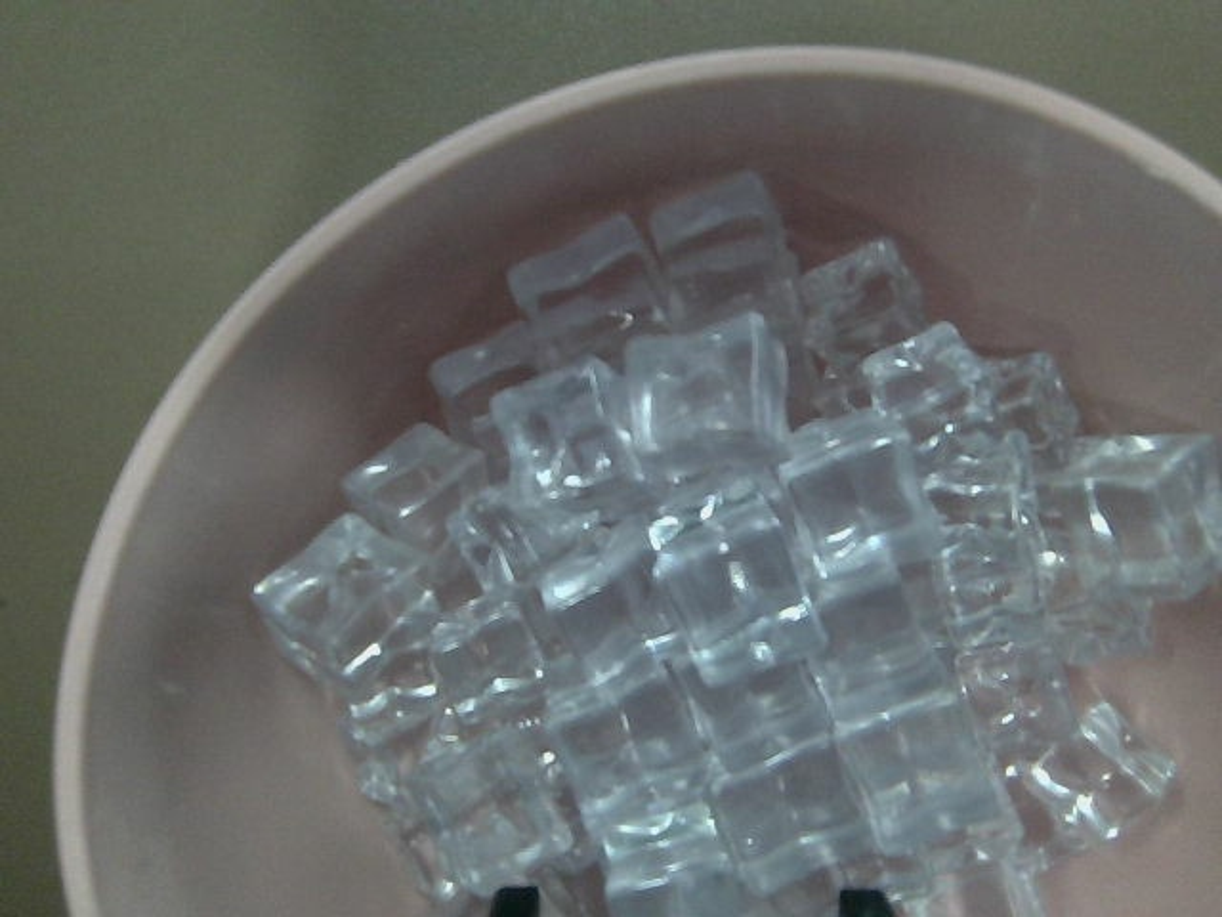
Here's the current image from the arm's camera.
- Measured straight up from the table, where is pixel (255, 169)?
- It's 0.000 m up.
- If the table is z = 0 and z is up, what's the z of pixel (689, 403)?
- Its height is 0.065 m.
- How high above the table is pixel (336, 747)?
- Its height is 0.042 m.
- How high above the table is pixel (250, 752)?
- It's 0.059 m up.
